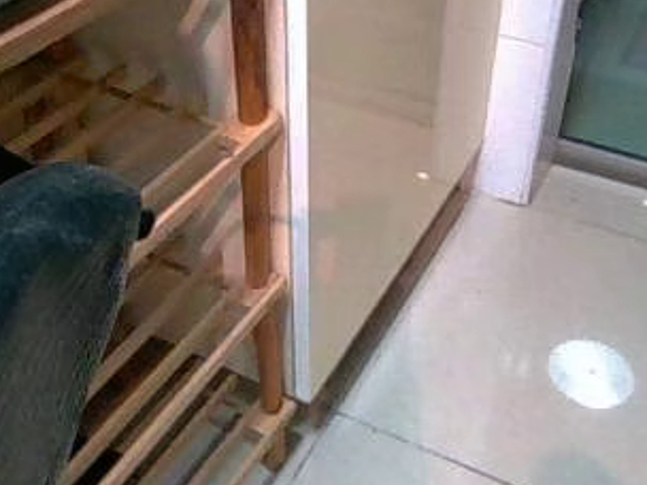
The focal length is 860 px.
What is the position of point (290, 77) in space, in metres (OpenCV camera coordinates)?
(-0.025, -0.128, 0.659)

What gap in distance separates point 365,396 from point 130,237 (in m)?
0.96

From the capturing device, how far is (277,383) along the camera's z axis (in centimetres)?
88.4

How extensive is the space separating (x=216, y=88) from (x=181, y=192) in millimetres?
85

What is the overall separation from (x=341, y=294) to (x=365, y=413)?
193mm

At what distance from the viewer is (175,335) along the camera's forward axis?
2.639ft

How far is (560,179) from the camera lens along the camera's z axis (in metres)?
1.34

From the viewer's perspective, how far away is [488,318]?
1124mm

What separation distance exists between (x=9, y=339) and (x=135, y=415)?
682mm

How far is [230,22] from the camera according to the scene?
2.045ft

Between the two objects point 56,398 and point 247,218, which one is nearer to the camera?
point 56,398

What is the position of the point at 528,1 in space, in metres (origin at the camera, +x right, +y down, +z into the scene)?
(0.270, -0.317, 1.096)

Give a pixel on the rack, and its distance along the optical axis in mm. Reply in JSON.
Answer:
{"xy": [156, 158], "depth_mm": 707}

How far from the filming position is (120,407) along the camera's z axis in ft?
2.34

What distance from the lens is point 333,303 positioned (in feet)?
2.90

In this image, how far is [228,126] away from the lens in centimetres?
67.6

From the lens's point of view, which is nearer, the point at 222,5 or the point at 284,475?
the point at 222,5

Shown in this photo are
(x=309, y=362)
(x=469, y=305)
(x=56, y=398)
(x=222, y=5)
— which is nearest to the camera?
(x=56, y=398)
